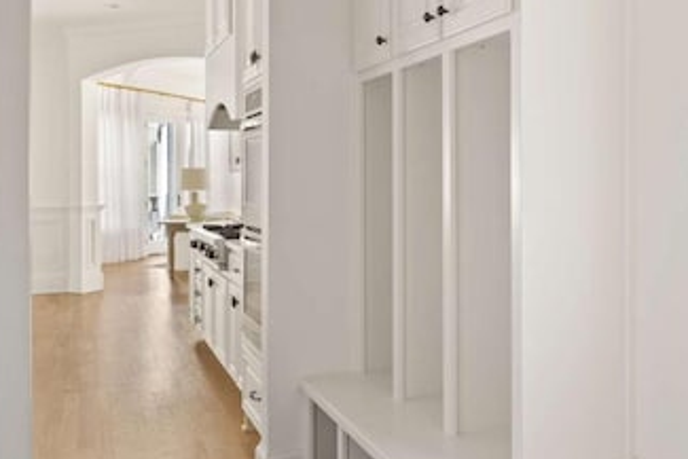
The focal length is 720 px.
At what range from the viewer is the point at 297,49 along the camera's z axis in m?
2.97

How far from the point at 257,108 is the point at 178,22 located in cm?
586

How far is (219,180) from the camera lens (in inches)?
404

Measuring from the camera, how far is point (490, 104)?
232 centimetres

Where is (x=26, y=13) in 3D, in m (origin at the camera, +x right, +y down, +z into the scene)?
(-1.13, -0.78, 2.69)

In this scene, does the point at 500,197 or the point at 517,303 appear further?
the point at 500,197

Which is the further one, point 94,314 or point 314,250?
point 94,314

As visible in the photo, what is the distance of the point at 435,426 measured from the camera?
237 centimetres

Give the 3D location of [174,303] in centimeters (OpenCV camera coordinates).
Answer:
(-183, 80, 816)

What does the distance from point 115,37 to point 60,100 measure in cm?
97

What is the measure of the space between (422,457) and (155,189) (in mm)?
11397

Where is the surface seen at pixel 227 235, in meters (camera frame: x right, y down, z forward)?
(-0.71, 0.04, 4.60)

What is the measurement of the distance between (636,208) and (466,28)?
2.36 feet

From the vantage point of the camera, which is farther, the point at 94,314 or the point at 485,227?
the point at 94,314

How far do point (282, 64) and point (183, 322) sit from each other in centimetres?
453

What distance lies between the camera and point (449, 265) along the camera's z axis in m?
2.26

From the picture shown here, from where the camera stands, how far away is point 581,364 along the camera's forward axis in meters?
1.97

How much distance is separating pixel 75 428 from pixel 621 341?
9.94 ft

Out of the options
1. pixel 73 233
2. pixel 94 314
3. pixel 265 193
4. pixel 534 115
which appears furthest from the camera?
pixel 73 233

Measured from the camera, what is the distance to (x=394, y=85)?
2.61m

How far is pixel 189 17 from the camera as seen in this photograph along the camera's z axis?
8.51m

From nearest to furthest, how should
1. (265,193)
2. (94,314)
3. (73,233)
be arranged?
(265,193), (94,314), (73,233)

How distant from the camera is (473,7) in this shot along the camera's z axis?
6.78ft
